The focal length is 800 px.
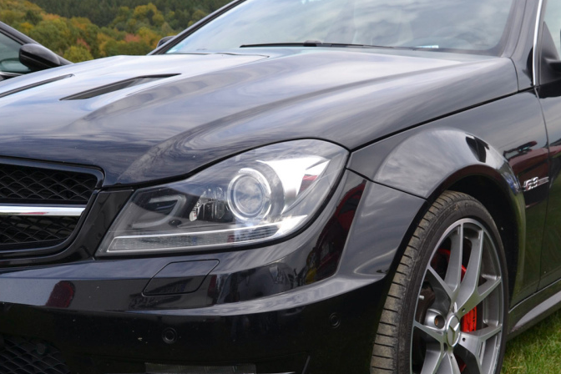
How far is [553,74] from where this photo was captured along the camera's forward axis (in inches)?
106

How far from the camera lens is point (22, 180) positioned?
1.82m

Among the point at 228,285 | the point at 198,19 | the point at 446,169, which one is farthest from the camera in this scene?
the point at 198,19

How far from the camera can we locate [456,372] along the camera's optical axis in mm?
2080

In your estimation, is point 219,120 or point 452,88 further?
point 452,88

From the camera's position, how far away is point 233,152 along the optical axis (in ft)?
5.68

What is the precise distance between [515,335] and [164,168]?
1348 millimetres

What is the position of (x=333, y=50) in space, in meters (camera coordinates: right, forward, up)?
(0.18, 2.74, 0.46)

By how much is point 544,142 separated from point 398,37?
684 mm

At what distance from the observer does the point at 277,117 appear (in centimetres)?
187

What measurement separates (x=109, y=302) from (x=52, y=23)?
1022cm

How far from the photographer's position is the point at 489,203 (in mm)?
2285

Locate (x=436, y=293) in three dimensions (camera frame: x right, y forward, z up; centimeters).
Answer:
(40, 205, -28)

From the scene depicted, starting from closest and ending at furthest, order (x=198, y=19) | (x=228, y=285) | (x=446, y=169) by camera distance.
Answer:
1. (x=228, y=285)
2. (x=446, y=169)
3. (x=198, y=19)

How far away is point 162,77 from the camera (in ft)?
7.72

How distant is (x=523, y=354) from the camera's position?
112 inches

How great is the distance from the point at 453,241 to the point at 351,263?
0.48 metres

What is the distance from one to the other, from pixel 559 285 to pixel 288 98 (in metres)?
1.35

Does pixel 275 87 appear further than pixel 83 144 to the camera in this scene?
Yes

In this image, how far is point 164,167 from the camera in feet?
5.62

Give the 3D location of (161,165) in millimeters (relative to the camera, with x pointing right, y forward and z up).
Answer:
(-256, 1717, 45)

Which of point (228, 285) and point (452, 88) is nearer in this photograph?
point (228, 285)

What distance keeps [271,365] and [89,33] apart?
25.2ft
